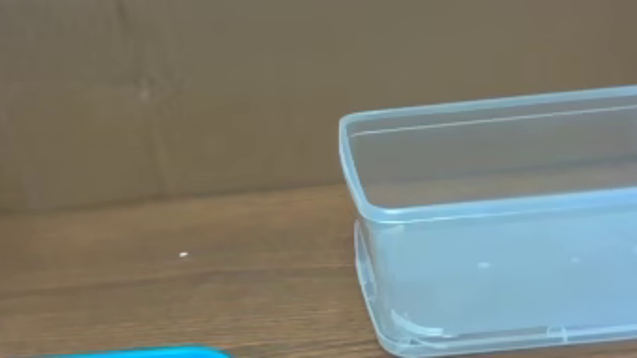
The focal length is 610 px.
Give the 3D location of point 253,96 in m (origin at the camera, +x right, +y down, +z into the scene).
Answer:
(-0.063, -0.079, 0.592)

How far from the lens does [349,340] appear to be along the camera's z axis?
39.9cm

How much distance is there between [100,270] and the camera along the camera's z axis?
0.52 meters

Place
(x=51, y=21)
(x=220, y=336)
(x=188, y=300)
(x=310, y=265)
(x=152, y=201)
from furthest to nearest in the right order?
(x=152, y=201) > (x=51, y=21) > (x=310, y=265) > (x=188, y=300) > (x=220, y=336)

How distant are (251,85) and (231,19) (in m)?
0.06

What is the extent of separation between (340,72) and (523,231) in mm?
293

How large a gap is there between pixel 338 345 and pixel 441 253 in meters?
0.10

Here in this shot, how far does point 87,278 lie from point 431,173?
0.992 ft

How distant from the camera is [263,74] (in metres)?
0.58

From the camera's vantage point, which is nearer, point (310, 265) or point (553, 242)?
point (553, 242)

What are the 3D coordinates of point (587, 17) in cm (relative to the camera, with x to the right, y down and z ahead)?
(24.5, -14.7, 56.5)

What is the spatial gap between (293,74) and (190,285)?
225 mm

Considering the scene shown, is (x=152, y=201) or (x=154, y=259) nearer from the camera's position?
(x=154, y=259)

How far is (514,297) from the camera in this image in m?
0.36

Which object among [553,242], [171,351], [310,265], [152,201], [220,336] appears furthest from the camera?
[152,201]

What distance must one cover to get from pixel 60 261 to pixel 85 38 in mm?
206

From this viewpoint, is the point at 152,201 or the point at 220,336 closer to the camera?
the point at 220,336

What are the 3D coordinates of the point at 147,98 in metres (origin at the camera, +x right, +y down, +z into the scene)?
(-0.166, -0.078, 0.591)

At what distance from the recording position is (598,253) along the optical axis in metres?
0.35

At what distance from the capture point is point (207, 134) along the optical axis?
1.995 ft

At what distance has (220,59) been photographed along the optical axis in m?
0.57

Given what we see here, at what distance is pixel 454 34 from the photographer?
0.57m

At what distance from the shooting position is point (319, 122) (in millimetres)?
606
